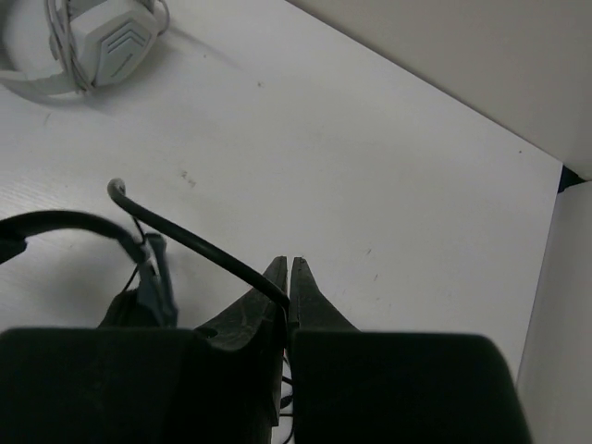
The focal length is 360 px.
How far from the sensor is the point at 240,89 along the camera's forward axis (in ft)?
1.63

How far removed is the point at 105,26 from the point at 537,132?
632 mm

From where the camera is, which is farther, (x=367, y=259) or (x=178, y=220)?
(x=367, y=259)

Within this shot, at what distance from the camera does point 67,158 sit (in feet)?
1.39

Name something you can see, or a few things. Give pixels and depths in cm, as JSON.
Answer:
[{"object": "white stand", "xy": [109, 37], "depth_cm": 37.9}]

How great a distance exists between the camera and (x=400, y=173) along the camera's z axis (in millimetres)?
543

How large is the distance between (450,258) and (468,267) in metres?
0.04

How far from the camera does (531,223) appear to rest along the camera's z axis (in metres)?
0.60

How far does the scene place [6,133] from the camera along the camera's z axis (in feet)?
1.35

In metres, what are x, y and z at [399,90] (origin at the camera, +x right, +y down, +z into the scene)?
(0.149, -0.202, 0.567)

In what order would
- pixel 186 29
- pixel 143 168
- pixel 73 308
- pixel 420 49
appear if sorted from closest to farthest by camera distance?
pixel 73 308 → pixel 143 168 → pixel 186 29 → pixel 420 49

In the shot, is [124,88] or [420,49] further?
[420,49]

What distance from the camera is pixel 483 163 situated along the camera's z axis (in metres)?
0.59

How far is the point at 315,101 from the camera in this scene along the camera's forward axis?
0.52 metres

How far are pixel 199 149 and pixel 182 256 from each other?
5.47 inches

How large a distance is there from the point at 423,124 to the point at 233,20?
321mm

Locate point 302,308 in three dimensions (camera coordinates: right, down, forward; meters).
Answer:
(0.000, 0.022, 0.090)

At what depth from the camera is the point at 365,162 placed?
0.53 m
